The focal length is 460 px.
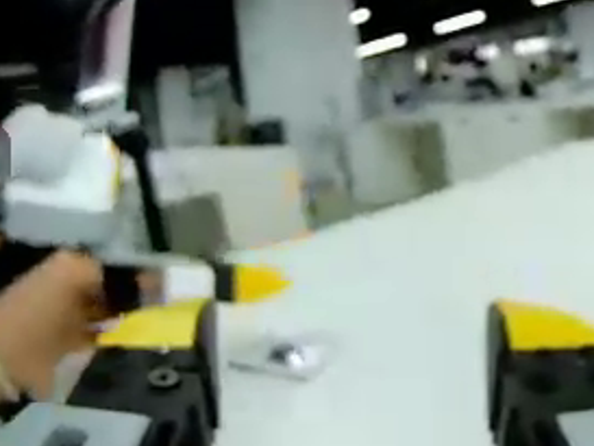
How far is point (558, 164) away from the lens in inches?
27.47

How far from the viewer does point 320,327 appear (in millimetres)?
332

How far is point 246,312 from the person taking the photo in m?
0.383

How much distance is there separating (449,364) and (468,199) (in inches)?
16.37

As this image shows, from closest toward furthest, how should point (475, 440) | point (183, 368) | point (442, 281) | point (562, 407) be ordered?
point (562, 407) < point (183, 368) < point (475, 440) < point (442, 281)

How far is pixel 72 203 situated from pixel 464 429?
0.222m

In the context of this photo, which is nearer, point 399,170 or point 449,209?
point 449,209

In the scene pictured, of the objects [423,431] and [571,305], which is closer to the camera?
[423,431]

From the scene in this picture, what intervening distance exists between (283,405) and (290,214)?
1.842 meters

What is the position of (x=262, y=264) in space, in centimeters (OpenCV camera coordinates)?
(-3.9, 4.6, 51.0)

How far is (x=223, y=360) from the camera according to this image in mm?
305

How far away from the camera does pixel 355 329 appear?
1.045 feet

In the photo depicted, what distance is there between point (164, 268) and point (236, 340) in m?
0.100

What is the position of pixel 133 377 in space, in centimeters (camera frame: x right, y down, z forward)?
(-3.2, 3.2, 8.5)

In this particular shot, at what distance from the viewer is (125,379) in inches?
3.31

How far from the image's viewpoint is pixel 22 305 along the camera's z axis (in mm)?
218

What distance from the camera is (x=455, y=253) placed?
0.422 meters

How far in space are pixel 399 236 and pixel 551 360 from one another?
1.462 feet

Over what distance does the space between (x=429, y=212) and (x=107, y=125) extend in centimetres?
45.1

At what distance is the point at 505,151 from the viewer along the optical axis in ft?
8.340

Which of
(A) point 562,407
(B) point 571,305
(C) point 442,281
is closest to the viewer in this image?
(A) point 562,407

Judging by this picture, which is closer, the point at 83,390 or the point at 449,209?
the point at 83,390

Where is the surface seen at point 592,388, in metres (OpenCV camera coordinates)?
(0.051, 0.034, 0.069)
